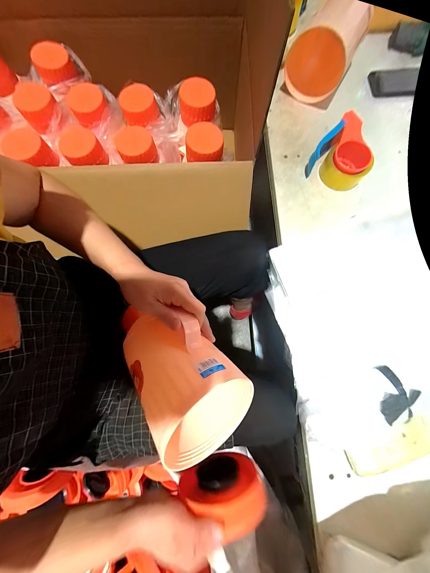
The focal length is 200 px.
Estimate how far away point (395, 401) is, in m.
0.34
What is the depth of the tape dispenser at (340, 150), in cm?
46.0
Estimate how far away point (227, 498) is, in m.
0.28
